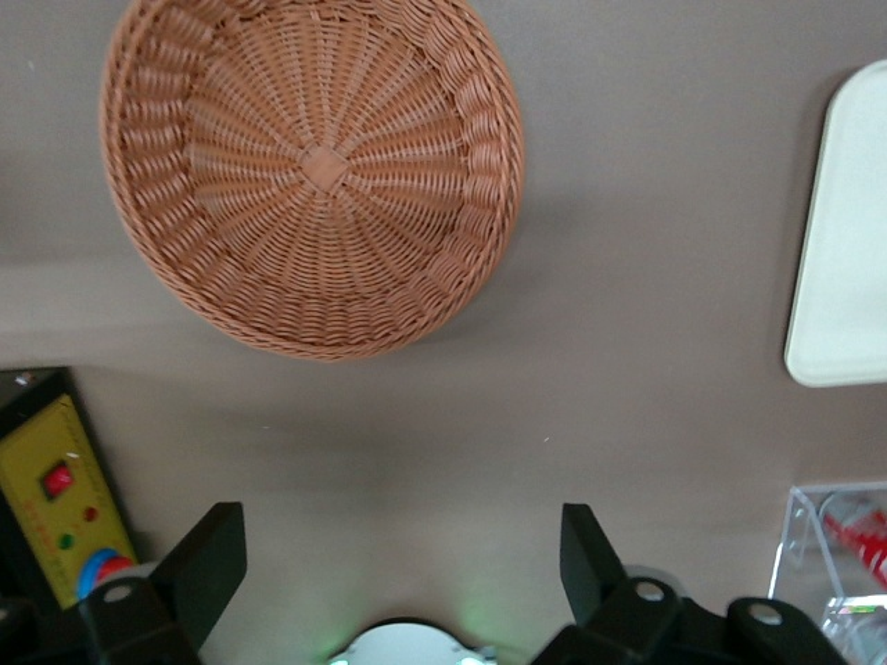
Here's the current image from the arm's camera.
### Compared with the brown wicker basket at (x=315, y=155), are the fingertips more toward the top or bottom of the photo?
Bottom.

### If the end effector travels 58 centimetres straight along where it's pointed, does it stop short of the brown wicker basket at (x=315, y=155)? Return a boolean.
False

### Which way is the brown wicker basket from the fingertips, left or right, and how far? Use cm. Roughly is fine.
9 centimetres left.

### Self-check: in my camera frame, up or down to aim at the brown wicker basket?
Up.

